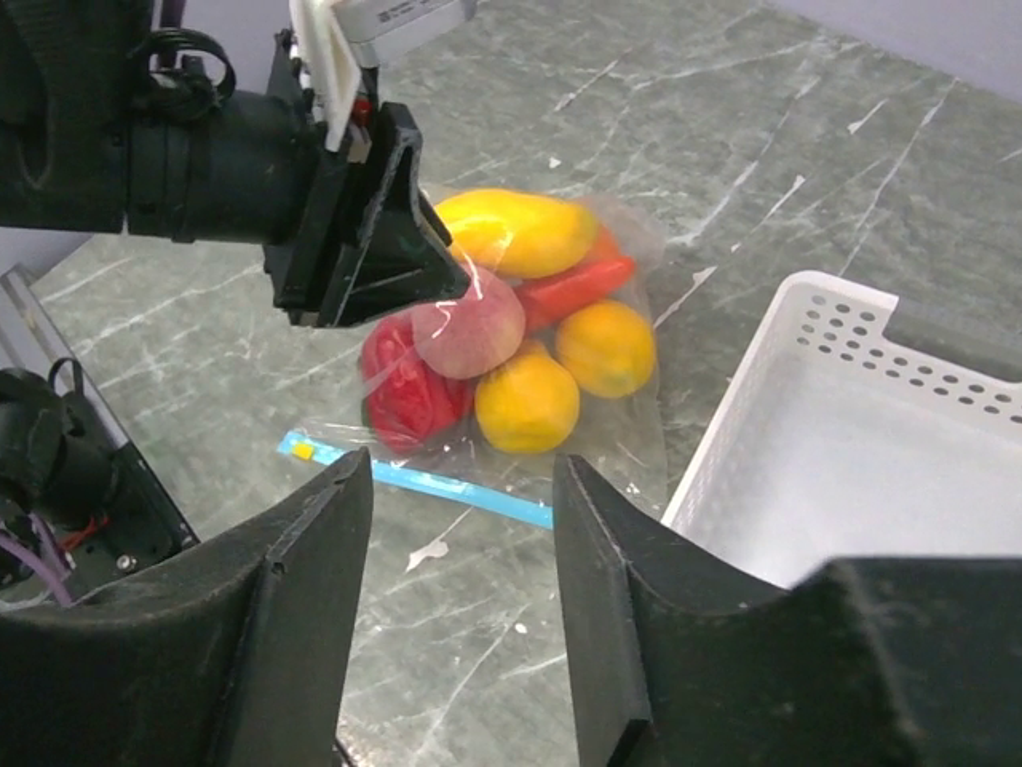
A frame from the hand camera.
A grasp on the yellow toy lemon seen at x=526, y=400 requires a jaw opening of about 0.068 m.
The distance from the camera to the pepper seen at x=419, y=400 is 0.463 m.
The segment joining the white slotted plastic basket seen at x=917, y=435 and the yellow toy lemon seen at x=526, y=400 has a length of 0.260 m.
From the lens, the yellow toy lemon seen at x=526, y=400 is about 0.448 m away.
